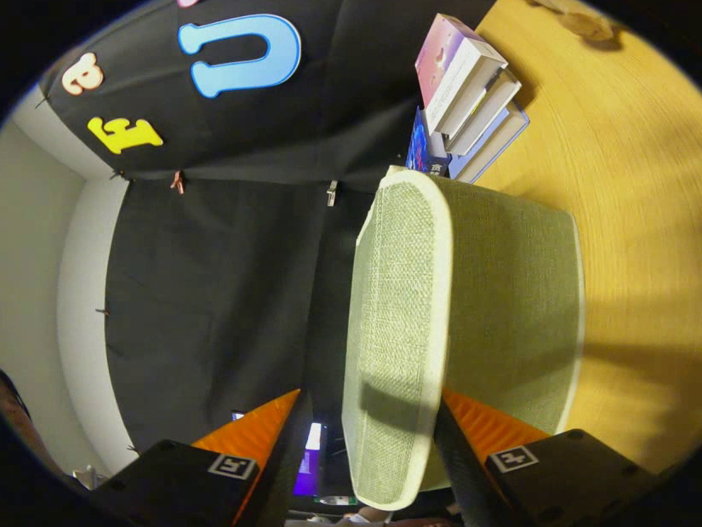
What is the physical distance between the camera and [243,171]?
1.020m

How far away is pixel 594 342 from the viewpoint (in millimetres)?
152

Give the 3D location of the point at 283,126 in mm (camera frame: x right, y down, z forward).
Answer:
(-222, -505, 779)

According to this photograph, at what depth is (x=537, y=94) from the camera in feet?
0.675

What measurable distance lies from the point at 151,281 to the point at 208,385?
0.578m

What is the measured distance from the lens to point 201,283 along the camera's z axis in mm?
1024

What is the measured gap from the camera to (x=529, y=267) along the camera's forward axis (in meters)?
0.161

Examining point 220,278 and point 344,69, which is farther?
point 220,278

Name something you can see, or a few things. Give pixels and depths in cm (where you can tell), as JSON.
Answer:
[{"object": "pale green fabric storage box", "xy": [515, 301], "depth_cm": 15.4}, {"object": "wooden table", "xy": [668, 217]}, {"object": "white wall", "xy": [30, 284]}, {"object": "black cloth wall", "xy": [217, 284], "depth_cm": 102.2}]

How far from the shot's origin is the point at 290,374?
978 mm

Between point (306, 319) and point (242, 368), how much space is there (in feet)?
1.193

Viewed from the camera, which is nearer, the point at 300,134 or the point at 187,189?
the point at 300,134

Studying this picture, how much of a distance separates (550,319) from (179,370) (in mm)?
1328

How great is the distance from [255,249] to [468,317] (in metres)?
0.993

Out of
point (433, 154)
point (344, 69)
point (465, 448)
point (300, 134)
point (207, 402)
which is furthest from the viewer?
point (207, 402)

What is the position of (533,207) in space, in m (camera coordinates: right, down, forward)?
(0.134, -0.050, 0.173)

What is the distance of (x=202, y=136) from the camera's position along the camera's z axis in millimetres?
798

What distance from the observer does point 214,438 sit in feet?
0.252
